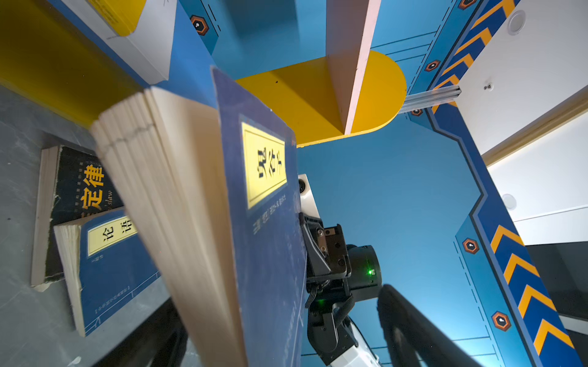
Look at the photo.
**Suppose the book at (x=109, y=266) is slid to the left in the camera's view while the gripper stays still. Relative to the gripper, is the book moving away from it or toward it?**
Away from it

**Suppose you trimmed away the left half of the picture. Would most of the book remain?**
No

